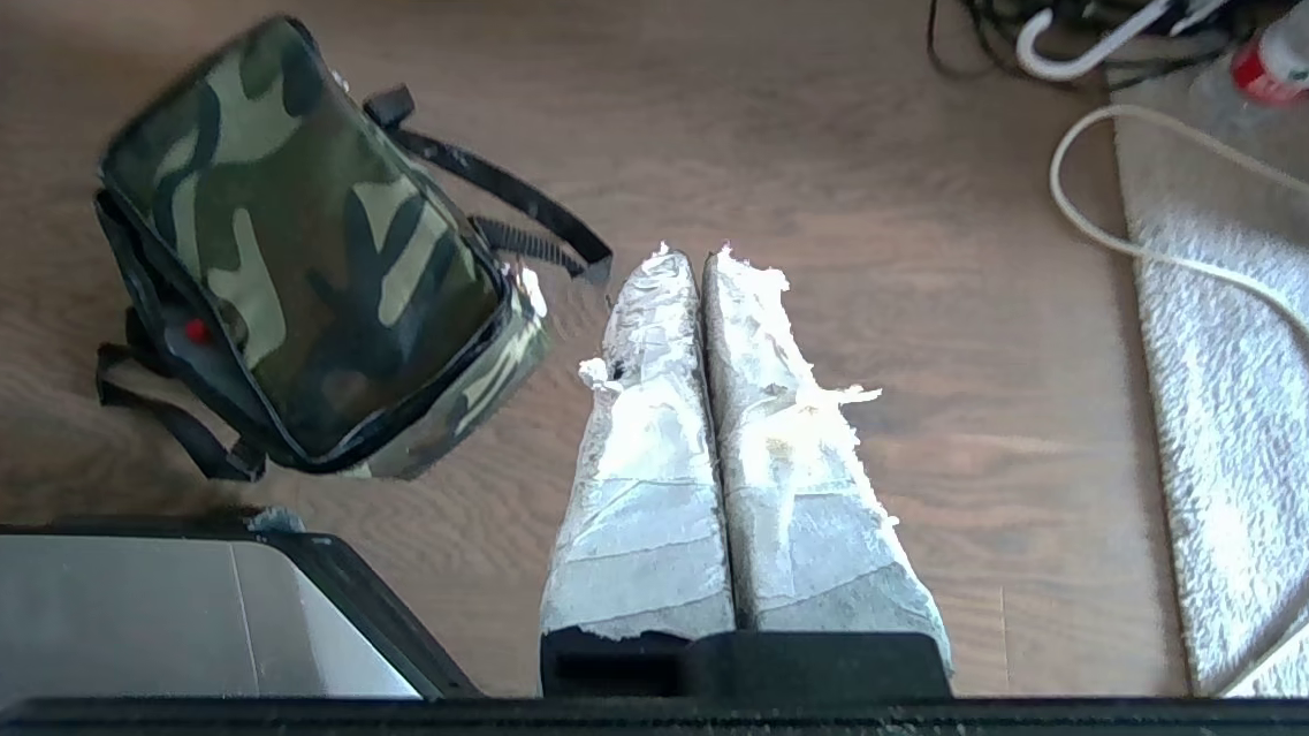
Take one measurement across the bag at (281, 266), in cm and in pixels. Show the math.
Real size ≈ 34.0 cm
Edges: (113, 141), (484, 418)
Size in pixels = √((484 - 113)² + (418 - 141)²) = 463 px
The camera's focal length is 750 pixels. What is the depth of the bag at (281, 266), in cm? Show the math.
Distance from the camera = focal length × real size / size in pixels = 750 × 34.0 / 463 = 55.1 cm
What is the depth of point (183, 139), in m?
0.54
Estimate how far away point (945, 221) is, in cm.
69.3
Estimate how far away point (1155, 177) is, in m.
0.69
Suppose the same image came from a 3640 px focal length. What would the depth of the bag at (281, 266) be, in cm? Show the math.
Distance from the camera = focal length × real size / size in pixels = 3640 × 34.0 / 463 = 267.3 cm
